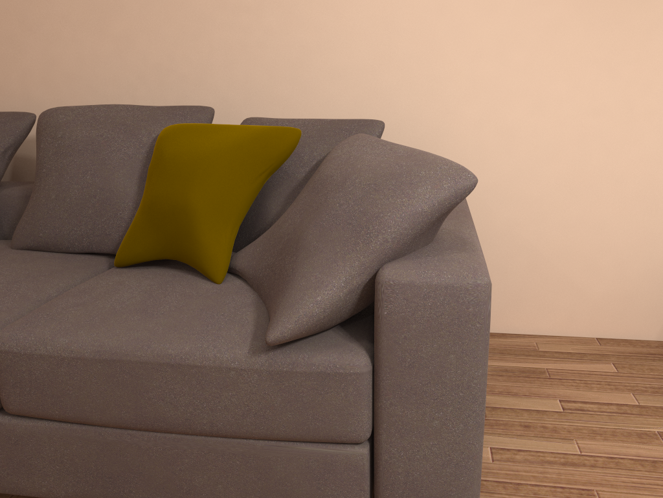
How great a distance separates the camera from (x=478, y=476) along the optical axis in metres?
1.39

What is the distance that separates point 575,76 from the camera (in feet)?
7.97

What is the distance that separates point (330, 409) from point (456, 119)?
1.61 meters

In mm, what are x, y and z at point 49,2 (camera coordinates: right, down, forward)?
(-1333, -1164, 2714)

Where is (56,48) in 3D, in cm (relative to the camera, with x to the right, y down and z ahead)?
(-133, -97, 277)

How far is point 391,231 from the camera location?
132 cm

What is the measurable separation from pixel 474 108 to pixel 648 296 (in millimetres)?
1168

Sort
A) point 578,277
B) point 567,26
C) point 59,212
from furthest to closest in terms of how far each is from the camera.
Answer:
point 578,277, point 567,26, point 59,212

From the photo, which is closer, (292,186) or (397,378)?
(397,378)

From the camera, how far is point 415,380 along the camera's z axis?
4.39 feet

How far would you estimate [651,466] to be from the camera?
180 centimetres

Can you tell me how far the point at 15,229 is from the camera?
2.32 metres

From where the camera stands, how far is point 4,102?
2.89 m

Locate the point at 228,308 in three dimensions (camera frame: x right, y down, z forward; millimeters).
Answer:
(-285, 167, 1597)

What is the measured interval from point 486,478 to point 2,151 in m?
2.32

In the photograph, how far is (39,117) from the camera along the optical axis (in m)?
2.39

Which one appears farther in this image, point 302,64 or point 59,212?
point 302,64

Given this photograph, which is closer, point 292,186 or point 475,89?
point 292,186

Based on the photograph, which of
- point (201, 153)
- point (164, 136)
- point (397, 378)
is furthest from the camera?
point (164, 136)

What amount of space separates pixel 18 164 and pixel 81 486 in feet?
6.53

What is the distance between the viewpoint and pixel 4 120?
2.52 meters

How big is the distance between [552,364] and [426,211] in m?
1.47

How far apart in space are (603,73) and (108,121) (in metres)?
2.03
